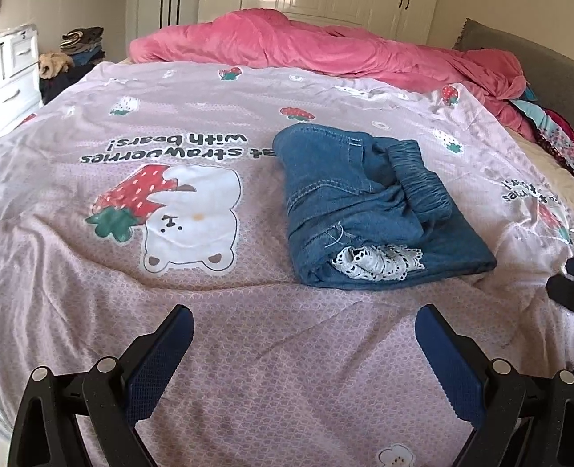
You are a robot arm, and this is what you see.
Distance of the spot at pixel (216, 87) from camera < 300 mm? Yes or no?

no

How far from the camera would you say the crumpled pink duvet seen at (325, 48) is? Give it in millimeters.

Depth: 707 mm.

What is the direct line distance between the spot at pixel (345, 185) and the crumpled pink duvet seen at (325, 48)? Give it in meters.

About 0.756 m, straight-line.

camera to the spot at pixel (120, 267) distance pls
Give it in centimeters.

Roughly 17.6 cm.

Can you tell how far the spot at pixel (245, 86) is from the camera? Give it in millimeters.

Somewhere near 496 mm.

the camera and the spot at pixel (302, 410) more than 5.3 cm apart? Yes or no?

yes

